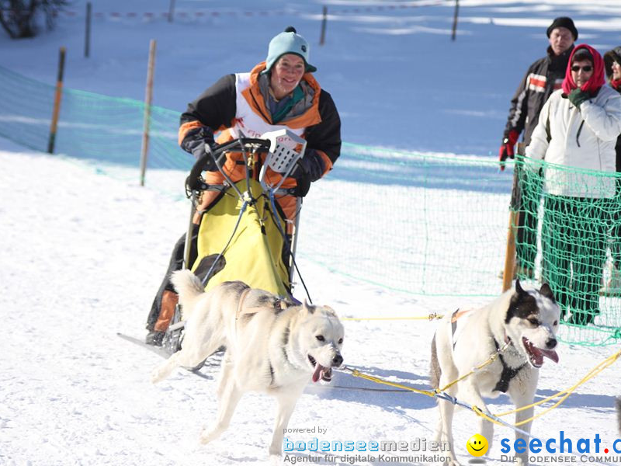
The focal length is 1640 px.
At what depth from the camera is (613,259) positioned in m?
11.6

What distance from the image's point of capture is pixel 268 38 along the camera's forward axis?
42.2 m

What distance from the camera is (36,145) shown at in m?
25.9

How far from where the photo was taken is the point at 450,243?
15.7 meters

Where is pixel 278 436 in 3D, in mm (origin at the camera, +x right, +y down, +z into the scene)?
(-134, 844, 6808)

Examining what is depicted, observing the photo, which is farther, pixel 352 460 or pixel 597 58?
pixel 597 58

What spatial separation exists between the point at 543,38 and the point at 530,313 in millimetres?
35058

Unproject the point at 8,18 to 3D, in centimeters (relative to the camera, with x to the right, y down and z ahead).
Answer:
(-867, -615, 4703)

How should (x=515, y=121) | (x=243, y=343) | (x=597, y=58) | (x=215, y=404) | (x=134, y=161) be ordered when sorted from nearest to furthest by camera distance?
(x=243, y=343)
(x=215, y=404)
(x=597, y=58)
(x=515, y=121)
(x=134, y=161)

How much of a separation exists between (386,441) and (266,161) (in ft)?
6.08

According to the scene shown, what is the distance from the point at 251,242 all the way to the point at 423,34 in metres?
36.1

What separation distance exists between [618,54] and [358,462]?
563 centimetres

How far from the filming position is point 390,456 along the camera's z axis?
281 inches

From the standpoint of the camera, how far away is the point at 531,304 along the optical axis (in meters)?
6.45

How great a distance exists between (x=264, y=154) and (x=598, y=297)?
3.48 metres

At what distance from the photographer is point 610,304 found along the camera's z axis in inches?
472

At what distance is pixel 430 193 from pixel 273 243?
1062 cm

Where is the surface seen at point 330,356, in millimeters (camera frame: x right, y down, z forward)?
(72, 449, 6001)

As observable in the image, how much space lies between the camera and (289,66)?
28.7 feet

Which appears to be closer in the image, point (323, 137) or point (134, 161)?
point (323, 137)

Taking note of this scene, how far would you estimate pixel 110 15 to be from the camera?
1981 inches

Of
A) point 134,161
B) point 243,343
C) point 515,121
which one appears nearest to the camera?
point 243,343
